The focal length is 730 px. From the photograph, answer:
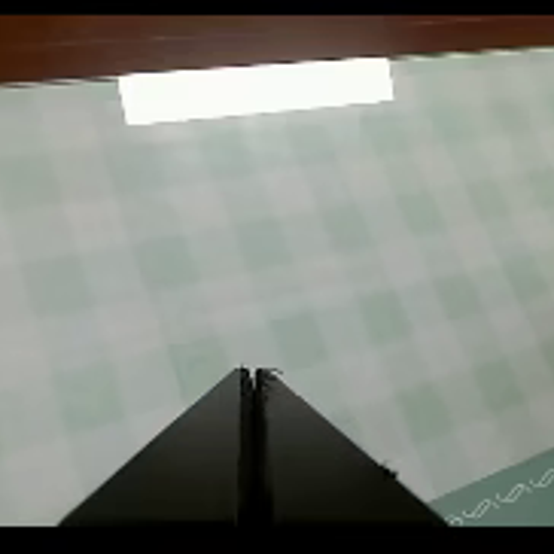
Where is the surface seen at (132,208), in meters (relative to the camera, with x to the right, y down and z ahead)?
(-0.102, -0.048, 0.514)

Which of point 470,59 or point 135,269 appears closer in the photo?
point 135,269

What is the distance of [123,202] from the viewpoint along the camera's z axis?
0.513m

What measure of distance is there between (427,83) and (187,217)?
11.67 inches

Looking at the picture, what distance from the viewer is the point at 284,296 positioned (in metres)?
0.533

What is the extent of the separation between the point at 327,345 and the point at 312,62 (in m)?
0.259

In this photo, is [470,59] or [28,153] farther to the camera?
[470,59]

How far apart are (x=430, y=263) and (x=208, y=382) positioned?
8.73 inches

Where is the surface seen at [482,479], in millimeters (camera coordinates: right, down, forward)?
(151, 149, 540)

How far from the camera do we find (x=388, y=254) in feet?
1.924

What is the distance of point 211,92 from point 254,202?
0.326 ft

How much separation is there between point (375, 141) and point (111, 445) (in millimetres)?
345

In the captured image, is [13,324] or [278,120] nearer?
[13,324]

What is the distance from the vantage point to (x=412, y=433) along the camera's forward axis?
52.8 centimetres

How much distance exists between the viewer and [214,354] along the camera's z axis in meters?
0.493

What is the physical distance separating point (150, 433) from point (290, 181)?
0.232m

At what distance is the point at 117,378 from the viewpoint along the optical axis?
1.511 feet

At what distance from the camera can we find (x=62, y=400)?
1.451 ft

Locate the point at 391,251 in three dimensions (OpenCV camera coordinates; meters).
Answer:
(0.091, -0.021, 0.588)

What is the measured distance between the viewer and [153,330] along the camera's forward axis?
1.585ft

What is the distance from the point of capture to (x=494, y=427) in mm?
559
